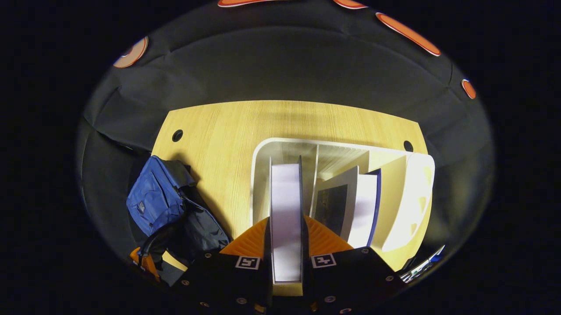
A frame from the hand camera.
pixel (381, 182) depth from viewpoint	24.2cm.
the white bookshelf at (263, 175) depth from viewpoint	21.6cm.
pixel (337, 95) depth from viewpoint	33.6cm.
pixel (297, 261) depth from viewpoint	9.6cm.
